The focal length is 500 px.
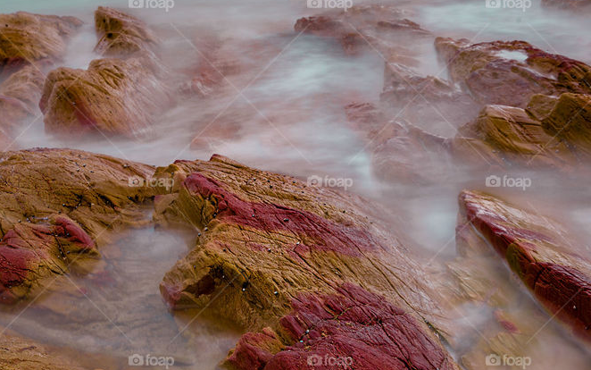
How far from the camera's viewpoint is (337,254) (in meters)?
8.90

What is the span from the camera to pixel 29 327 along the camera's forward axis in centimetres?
849

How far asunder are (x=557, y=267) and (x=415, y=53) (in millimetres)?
14418

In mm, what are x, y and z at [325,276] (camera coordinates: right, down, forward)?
(510, 1541, 8399)

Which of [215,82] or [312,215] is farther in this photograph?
[215,82]

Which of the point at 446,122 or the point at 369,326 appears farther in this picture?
the point at 446,122

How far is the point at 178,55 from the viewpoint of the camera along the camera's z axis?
23023 millimetres

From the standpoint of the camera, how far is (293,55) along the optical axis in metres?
22.8

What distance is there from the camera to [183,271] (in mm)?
8600

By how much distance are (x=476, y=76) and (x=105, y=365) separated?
45.7ft

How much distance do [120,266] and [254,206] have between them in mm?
2779

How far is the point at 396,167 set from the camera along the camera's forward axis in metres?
13.0

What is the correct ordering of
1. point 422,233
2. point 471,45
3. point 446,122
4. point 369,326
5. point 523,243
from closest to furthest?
1. point 369,326
2. point 523,243
3. point 422,233
4. point 446,122
5. point 471,45

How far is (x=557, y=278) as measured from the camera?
8148 mm

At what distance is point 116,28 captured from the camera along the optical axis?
22.4 metres

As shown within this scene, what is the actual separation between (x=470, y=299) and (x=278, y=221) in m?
3.75

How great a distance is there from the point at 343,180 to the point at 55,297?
738 centimetres

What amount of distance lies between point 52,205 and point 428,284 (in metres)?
7.66

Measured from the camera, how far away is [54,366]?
730cm

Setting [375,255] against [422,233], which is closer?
[375,255]

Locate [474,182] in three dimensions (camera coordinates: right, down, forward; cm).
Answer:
(453, -6, 1247)

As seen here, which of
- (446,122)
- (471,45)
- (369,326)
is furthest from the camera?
(471,45)

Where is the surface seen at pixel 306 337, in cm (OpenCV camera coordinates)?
(17, 220, 723)
